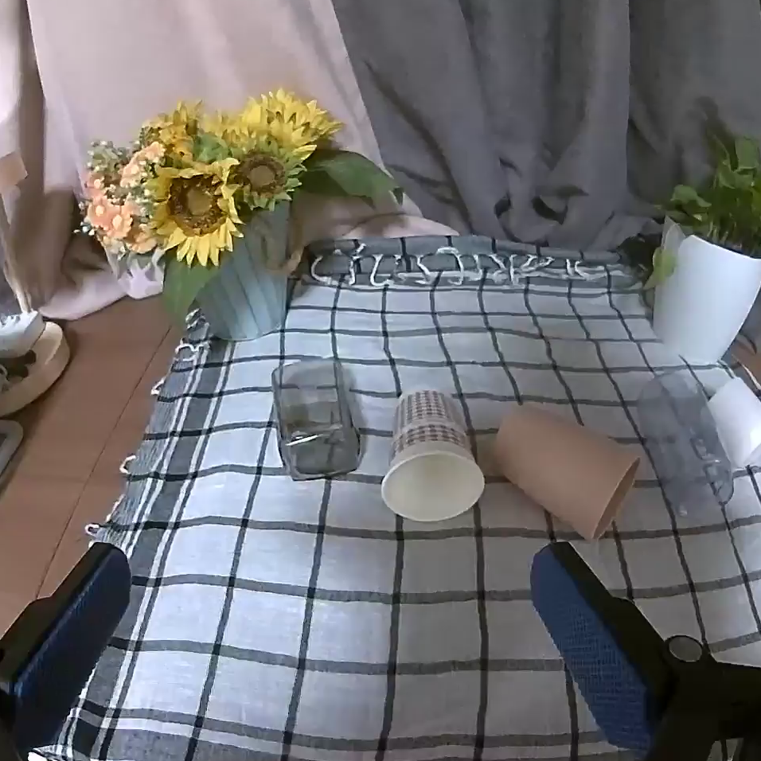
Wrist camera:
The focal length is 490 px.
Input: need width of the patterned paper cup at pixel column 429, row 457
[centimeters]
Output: Roughly 6 centimeters
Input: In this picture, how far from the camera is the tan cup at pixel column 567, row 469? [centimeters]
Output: Roughly 32 centimeters
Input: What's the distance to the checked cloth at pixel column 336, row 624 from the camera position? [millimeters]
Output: Roughly 311 millimeters
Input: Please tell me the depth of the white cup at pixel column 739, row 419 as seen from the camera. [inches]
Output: Roughly 13 inches
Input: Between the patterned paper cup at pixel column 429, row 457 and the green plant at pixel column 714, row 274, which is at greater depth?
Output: The green plant
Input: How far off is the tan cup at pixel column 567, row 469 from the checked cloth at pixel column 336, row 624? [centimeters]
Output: Roughly 19 centimeters
